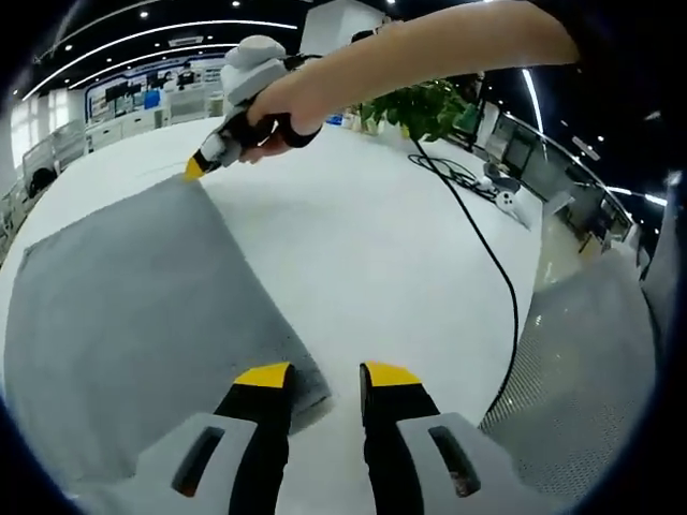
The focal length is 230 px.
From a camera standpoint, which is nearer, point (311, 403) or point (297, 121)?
point (311, 403)

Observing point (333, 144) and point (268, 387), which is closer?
point (268, 387)

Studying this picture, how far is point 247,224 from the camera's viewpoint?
0.787 ft

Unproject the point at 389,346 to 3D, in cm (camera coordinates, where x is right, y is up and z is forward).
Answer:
(4.1, -6.6, 16.5)

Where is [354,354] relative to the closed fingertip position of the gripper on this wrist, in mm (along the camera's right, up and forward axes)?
(16, -18, 31)

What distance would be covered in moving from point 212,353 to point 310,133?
21.7 centimetres

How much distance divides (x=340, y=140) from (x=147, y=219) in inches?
22.44

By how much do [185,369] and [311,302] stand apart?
0.114m

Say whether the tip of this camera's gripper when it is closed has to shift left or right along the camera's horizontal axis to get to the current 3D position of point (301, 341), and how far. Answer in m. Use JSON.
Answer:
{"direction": "left", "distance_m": 0.023}

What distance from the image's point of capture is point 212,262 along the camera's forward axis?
190 millimetres

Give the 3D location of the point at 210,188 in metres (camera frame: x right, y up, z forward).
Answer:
(-0.185, 0.107, 0.288)

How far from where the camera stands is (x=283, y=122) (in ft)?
0.668

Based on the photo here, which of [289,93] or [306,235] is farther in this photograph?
[306,235]

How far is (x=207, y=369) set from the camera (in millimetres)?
122

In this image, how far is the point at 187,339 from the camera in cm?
13.3

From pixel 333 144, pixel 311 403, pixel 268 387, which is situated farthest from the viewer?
pixel 333 144

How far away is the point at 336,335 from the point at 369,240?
12.9 centimetres

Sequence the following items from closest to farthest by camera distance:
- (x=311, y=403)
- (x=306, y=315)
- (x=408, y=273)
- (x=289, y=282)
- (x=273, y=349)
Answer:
(x=311, y=403) → (x=273, y=349) → (x=306, y=315) → (x=289, y=282) → (x=408, y=273)

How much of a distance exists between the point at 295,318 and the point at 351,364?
55 mm

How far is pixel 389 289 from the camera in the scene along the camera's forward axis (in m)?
0.210

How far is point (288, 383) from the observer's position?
0.086m

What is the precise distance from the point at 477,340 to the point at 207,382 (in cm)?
23.0

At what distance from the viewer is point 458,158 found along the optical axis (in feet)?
3.072

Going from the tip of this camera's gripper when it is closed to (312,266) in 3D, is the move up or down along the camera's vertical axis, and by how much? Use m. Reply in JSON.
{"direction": "up", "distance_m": 0.045}

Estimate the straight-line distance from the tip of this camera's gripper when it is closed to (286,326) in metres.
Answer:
0.051

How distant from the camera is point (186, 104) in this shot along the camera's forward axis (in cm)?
163.7

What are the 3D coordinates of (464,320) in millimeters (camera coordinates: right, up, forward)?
(128, -59, 197)
